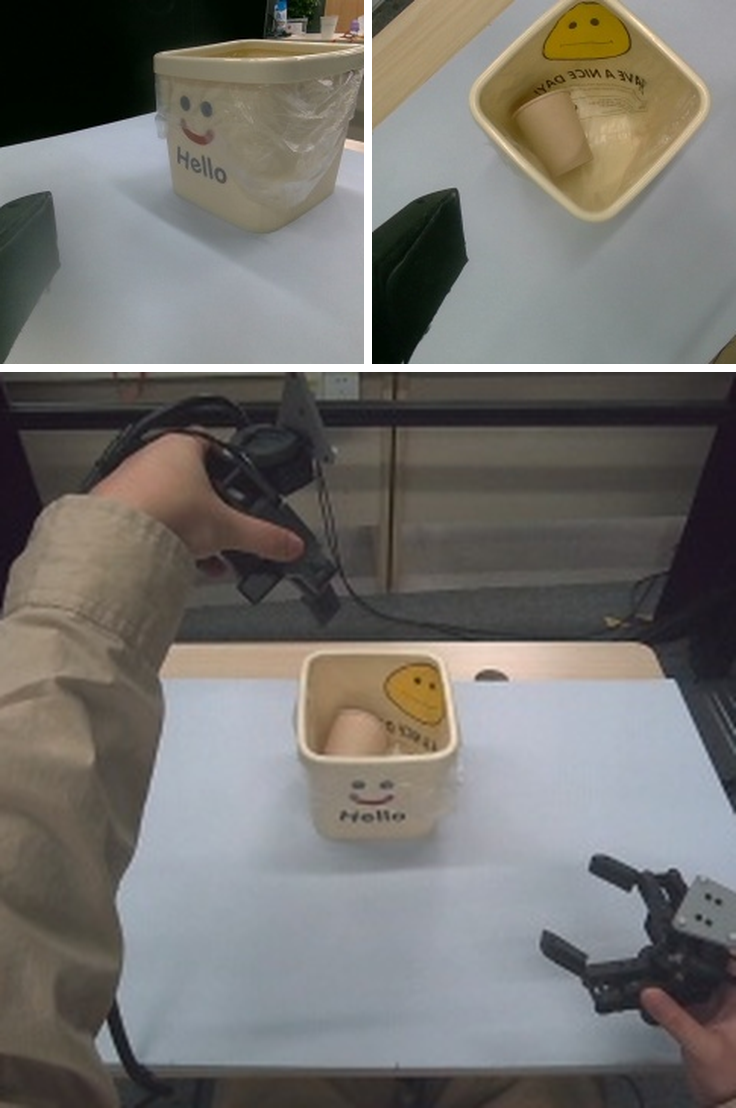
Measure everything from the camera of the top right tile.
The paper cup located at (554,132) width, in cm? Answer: 6
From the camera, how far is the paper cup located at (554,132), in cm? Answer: 34
